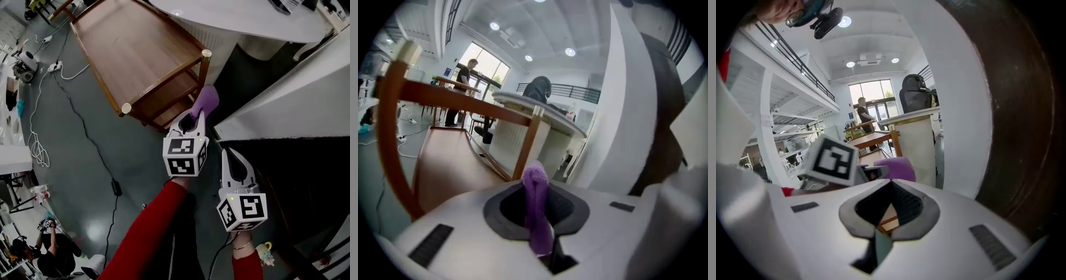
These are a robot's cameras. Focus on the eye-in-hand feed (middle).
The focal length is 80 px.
Q: How much more depth does point [547, 116] have than the cloth at pixel [535, 199], in cm? Digits only.
A: 22.1
Q: How far back is point [566, 166] relative to point [573, 128], as seen by the camera, in cm? Digits only.
A: 169.5
Q: the depth at point [499, 180], in cm? Digits only.
A: 25.9
Q: depth check: point [576, 84] vs point [460, 136], which is farther
A: point [576, 84]
